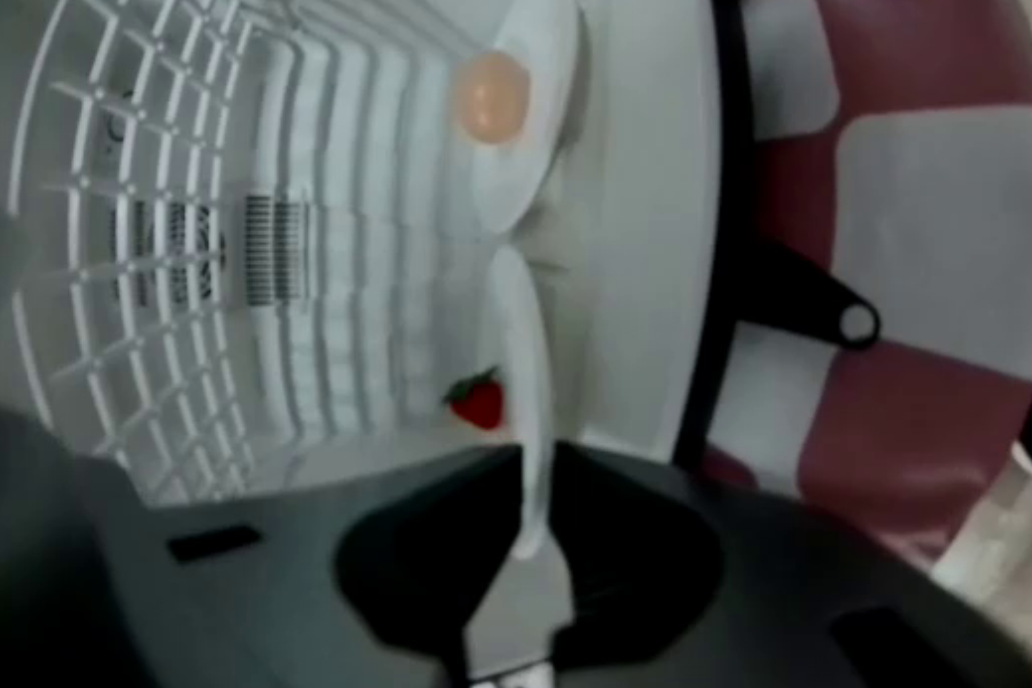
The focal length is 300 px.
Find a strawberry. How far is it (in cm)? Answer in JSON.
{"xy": [474, 398], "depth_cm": 17.9}
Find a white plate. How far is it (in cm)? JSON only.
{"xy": [541, 26], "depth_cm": 12.4}
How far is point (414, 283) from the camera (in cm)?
23.7
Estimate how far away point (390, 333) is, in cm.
23.8
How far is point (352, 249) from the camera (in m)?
0.216
